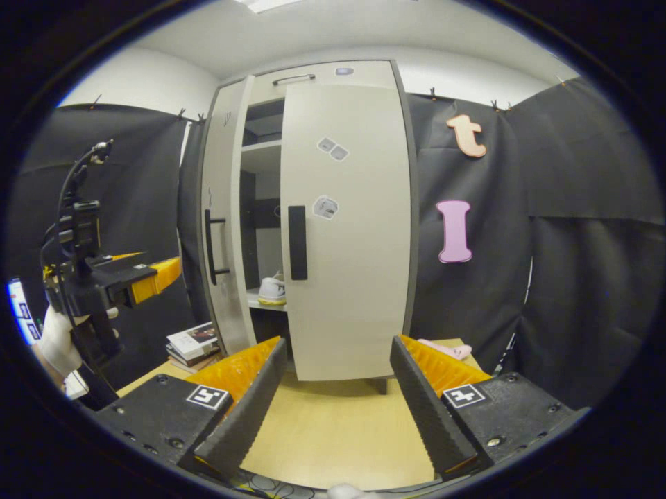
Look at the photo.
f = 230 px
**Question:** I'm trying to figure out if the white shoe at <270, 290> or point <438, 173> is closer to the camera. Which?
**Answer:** white shoe at <270, 290>

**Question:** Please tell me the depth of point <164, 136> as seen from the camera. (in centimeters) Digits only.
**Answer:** 79

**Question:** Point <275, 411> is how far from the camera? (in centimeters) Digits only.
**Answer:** 45

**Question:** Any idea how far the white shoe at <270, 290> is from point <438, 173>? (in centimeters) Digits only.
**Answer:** 88

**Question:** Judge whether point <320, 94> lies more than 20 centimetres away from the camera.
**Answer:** yes

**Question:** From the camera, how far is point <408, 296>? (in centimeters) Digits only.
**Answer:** 45

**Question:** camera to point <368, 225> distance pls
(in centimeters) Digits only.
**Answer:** 41

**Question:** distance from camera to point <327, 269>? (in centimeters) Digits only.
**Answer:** 43

